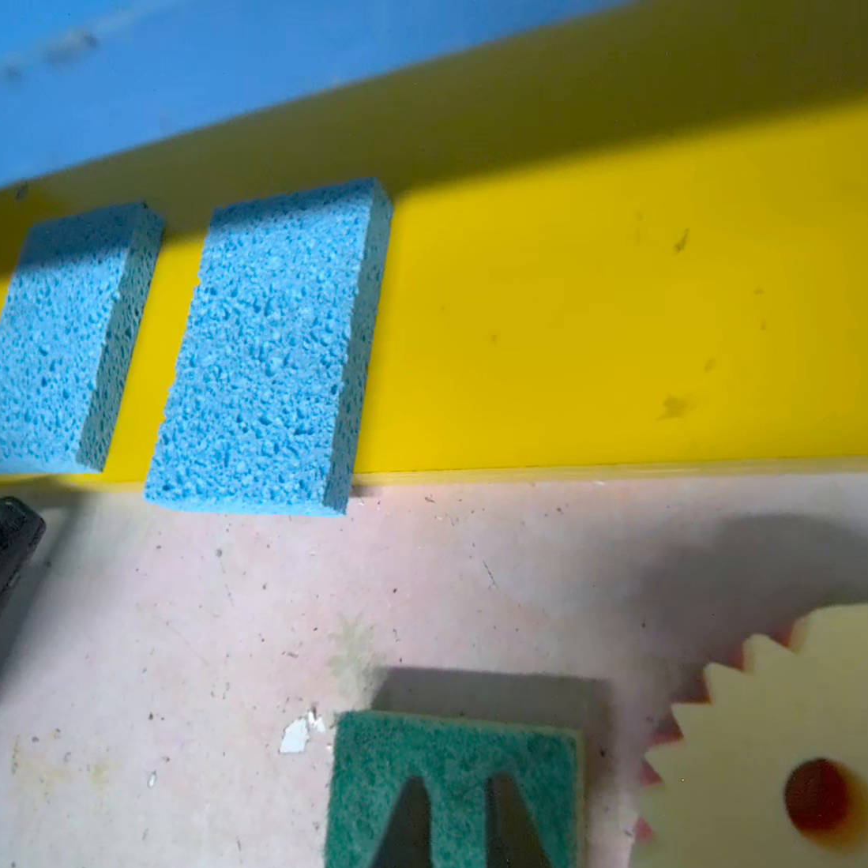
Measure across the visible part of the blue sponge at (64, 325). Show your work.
True span ≈ 12.1 cm
Edge pixels: (27, 473), (93, 211)
Span in pixels = √((93 - 27)² + (473 - 211)²) = 270 px
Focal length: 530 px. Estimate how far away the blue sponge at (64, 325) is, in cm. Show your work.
Distance = focal length × true span / span in pixels = 530 × 12.1 / 270 = 23.8 cm
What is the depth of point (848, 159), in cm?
16.2
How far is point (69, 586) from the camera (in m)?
0.230
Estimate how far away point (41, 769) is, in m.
0.211
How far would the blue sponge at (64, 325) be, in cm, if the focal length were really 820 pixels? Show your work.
Distance = focal length × true span / span in pixels = 820 × 12.1 / 270 = 36.7 cm
